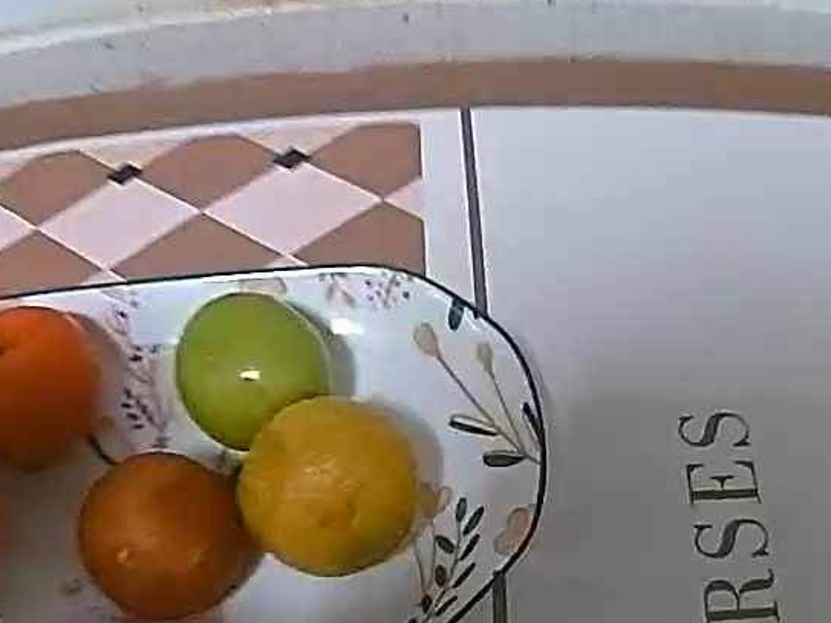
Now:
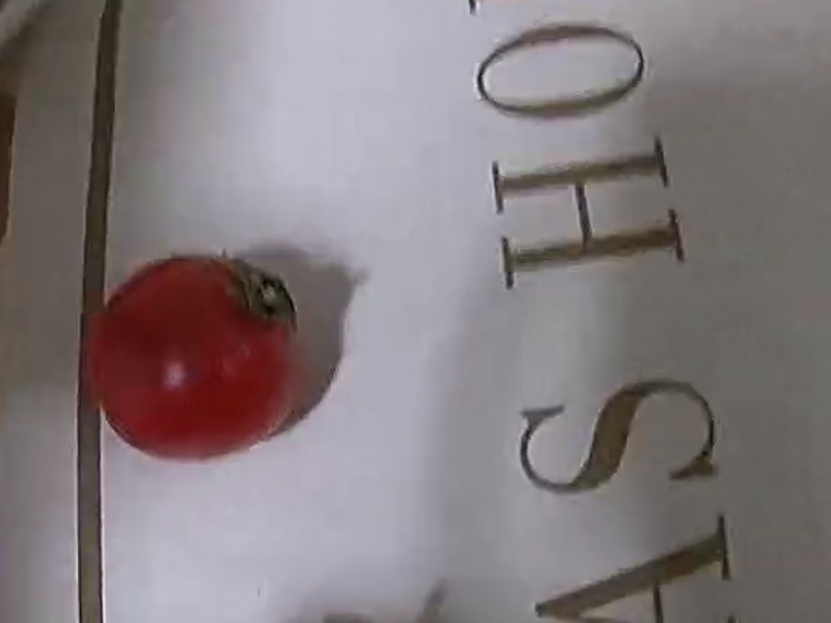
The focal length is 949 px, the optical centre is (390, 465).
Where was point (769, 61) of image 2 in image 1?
out of view
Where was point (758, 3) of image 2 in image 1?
out of view
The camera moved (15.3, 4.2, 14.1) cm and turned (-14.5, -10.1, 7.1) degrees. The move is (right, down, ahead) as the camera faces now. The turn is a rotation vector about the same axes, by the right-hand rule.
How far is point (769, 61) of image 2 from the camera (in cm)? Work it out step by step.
In image 1: out of view, so can't triangulate
Depth ≈ 13.8 cm
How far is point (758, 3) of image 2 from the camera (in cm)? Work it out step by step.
In image 1: out of view, so can't triangulate
Depth ≈ 14.1 cm
